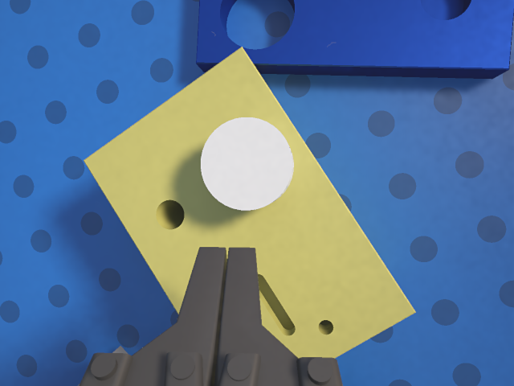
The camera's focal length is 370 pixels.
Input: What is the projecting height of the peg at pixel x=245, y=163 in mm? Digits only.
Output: 15
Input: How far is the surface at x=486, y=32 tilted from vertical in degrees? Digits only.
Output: 90
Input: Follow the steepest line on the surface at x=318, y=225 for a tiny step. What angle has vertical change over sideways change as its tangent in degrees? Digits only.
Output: 0
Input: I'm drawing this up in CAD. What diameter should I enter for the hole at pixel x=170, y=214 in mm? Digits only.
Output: 11
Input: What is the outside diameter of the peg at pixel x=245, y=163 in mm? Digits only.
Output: 31
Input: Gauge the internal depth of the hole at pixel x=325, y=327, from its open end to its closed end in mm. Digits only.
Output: 9
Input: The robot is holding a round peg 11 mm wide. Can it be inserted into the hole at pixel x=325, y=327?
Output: No
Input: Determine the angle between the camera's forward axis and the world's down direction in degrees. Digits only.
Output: 8
